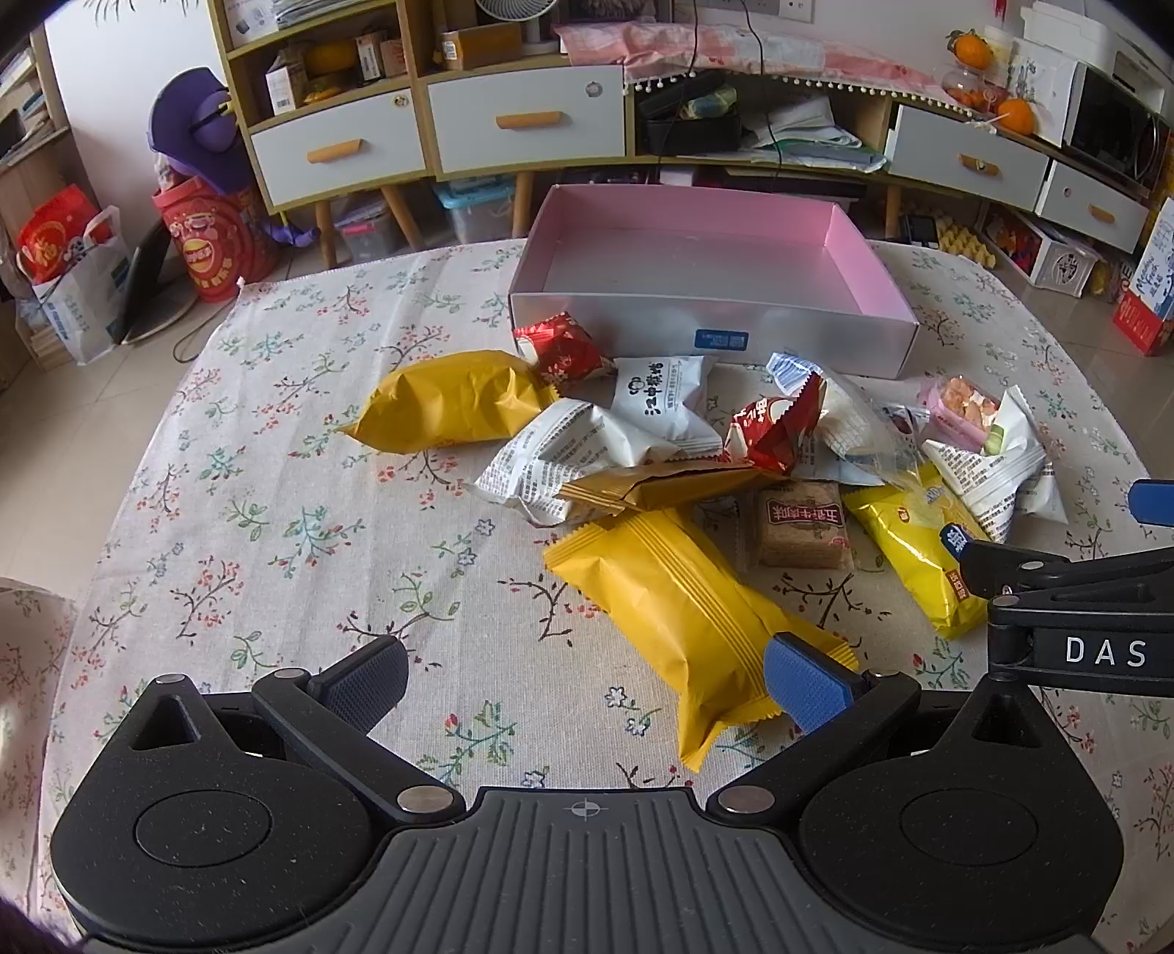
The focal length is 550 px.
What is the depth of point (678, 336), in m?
0.310
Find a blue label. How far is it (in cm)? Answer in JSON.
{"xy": [711, 339], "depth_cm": 31.0}
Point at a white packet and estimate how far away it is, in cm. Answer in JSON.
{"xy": [577, 439], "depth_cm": 23.8}
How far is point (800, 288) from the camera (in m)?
0.382
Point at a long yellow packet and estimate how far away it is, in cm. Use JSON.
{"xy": [467, 395], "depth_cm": 26.6}
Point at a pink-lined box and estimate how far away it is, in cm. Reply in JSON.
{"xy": [723, 273], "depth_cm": 39.4}
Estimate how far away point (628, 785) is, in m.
0.189
